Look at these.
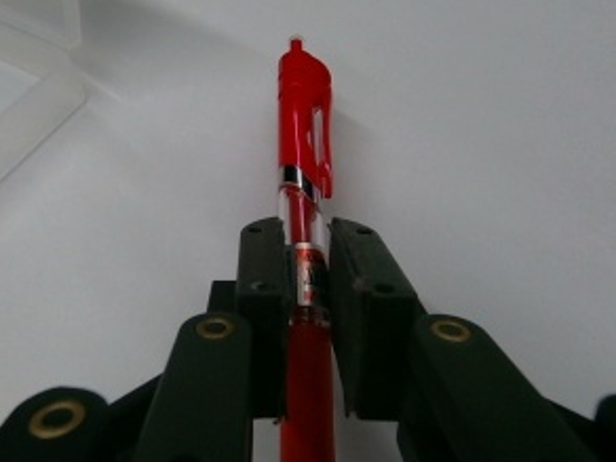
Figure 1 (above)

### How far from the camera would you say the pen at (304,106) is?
approximately 11.4 cm

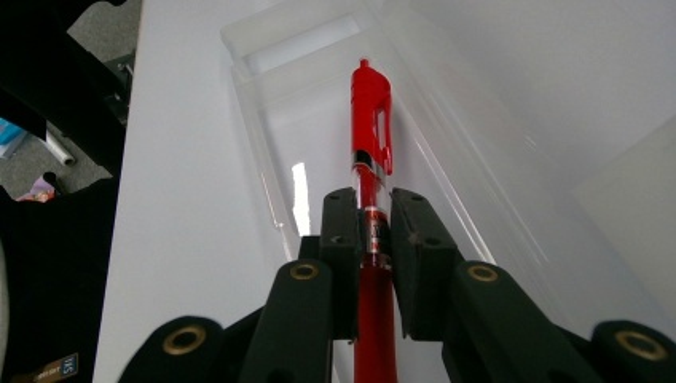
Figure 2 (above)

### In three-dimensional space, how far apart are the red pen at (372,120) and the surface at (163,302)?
approximately 11.2 cm

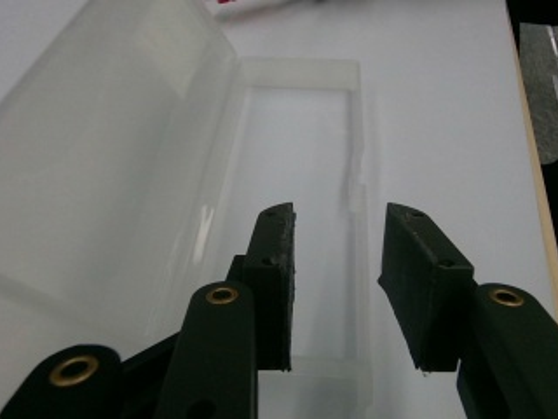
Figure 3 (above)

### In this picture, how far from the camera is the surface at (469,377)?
approximately 6.8 cm

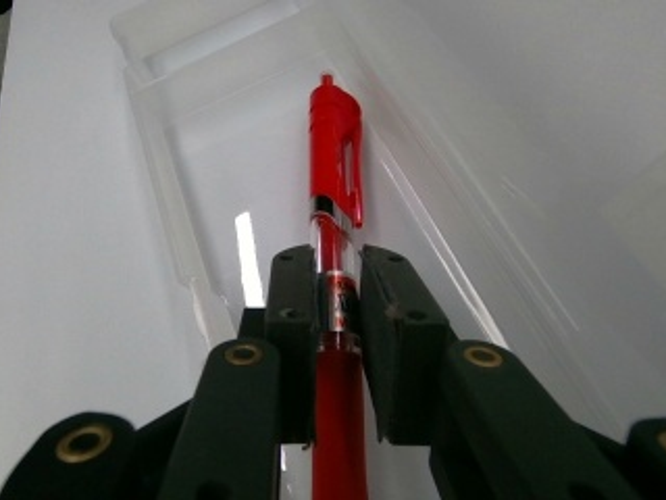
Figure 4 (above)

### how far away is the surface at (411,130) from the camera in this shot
approximately 14.6 cm

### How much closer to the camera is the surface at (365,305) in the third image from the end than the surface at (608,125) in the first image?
8.2 cm

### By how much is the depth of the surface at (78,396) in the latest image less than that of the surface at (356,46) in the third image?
14.1 cm

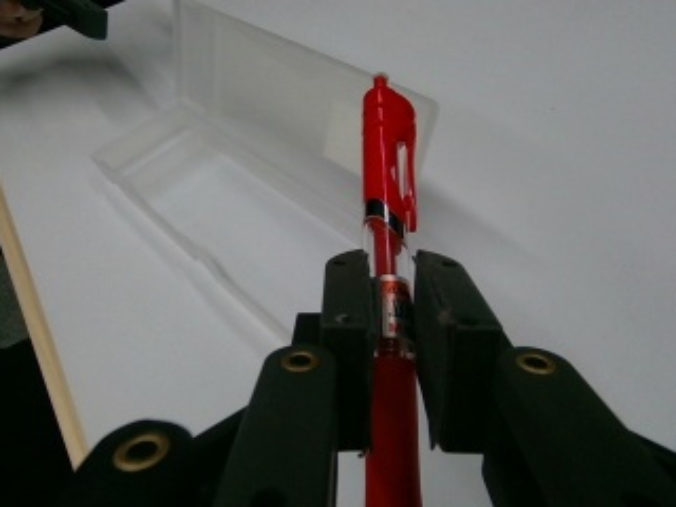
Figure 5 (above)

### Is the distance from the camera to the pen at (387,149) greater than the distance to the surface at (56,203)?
no

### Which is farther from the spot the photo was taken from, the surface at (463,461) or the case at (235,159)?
the case at (235,159)

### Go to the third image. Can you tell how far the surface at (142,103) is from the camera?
approximately 16.0 cm

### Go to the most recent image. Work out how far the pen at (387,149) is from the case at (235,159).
approximately 22.6 cm

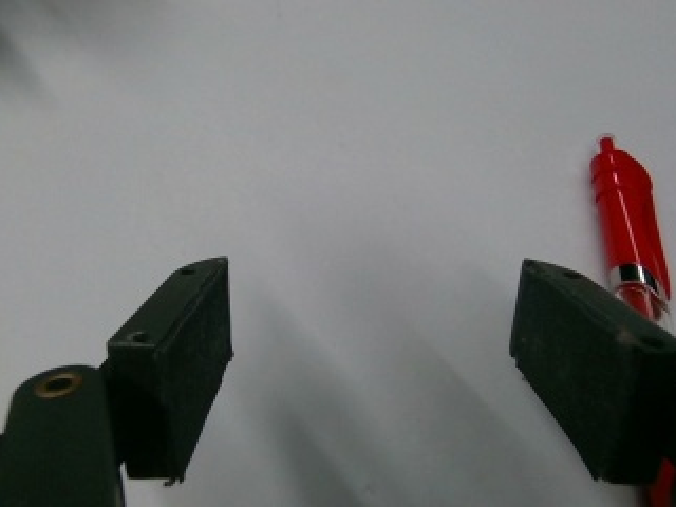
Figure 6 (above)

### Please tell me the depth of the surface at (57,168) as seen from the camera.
approximately 17.6 cm

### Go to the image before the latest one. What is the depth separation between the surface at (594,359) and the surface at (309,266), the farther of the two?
approximately 5.3 cm

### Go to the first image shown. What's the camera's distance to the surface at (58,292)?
approximately 12.8 cm

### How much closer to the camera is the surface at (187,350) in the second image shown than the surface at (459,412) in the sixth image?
6.3 cm

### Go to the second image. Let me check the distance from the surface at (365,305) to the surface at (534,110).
approximately 11.7 cm

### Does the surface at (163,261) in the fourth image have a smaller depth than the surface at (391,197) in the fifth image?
no

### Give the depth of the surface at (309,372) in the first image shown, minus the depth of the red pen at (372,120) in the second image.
-2.8 cm

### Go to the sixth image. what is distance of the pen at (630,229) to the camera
approximately 12.9 cm

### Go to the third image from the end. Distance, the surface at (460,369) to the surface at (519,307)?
approximately 6.2 cm

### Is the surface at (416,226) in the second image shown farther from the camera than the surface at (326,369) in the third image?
no

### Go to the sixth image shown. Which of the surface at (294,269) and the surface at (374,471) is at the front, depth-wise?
the surface at (374,471)

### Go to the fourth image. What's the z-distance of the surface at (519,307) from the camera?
approximately 11.9 cm

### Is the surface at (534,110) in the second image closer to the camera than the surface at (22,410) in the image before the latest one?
yes

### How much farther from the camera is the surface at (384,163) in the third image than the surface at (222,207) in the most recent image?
4.1 cm

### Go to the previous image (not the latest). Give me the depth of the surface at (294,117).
approximately 25.7 cm

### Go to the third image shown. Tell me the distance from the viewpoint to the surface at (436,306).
approximately 7.3 cm

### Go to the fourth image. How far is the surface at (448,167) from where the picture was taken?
approximately 13.8 cm

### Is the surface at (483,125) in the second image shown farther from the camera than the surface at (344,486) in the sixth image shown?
yes

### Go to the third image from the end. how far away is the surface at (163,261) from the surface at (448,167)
approximately 9.2 cm

